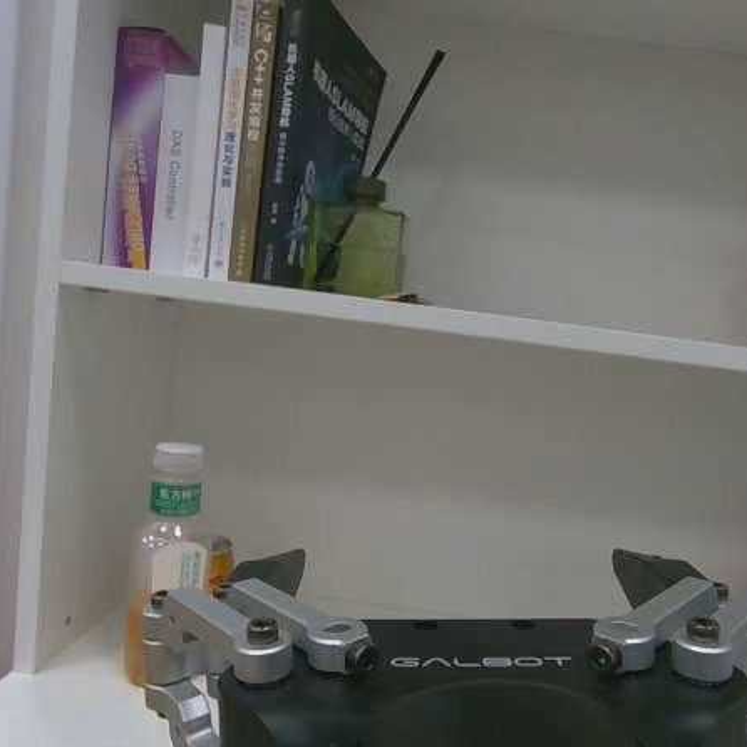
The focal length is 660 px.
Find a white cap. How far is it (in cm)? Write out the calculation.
Position in the image: (176, 459)
Edge pixels: (154, 458), (203, 458)
Apparent size = 203 − 154 = 49 px
Real size ≈ 3.9 cm
Distance from the camera = focal length × real size / apparent size = 660 × 3.9 / 49 = 52.5 cm
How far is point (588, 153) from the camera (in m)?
0.73
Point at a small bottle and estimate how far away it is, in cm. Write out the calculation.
Position in the image: (168, 560)
Edge pixels: (133, 561), (206, 568)
Apparent size = √((206 − 133)² + (568 − 561)²) = 73 px
Real size ≈ 6.0 cm
Distance from the camera = focal length × real size / apparent size = 660 × 6.0 / 73 = 54.2 cm
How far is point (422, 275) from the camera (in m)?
0.75
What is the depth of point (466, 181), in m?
0.74
